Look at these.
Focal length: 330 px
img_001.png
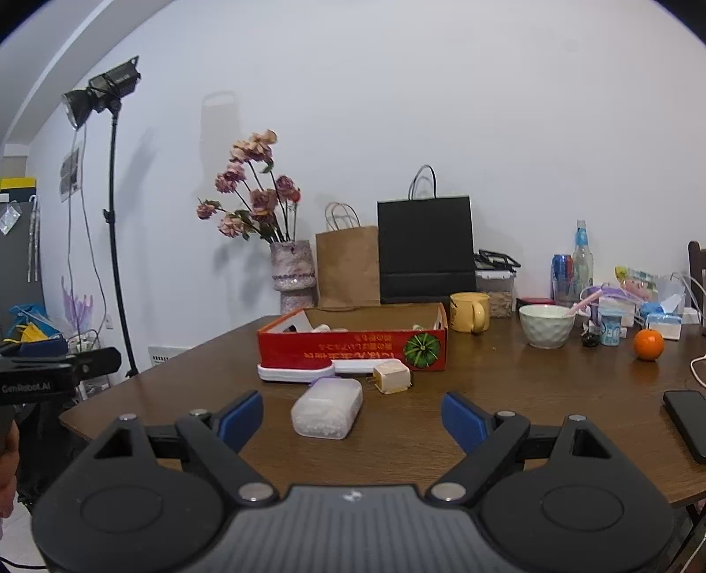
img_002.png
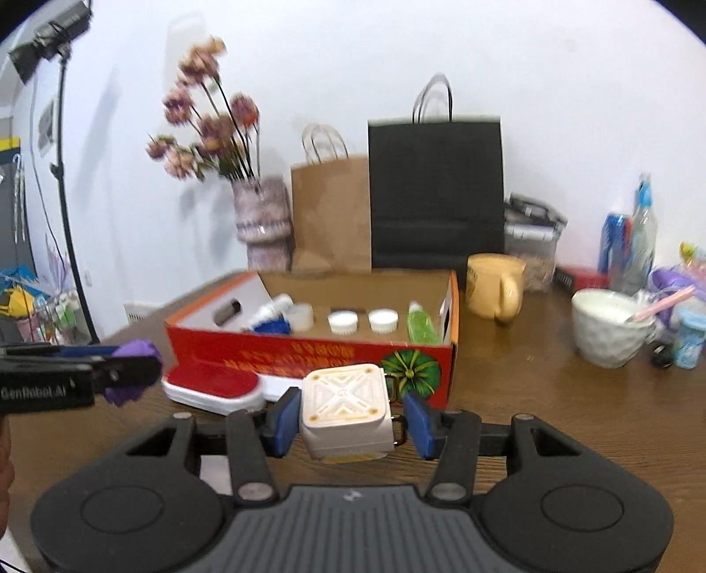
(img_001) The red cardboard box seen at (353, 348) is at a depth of 54.1 centimetres.
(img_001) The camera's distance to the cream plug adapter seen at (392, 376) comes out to 45.4 centimetres.
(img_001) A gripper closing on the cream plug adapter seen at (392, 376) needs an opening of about 5.3 centimetres.
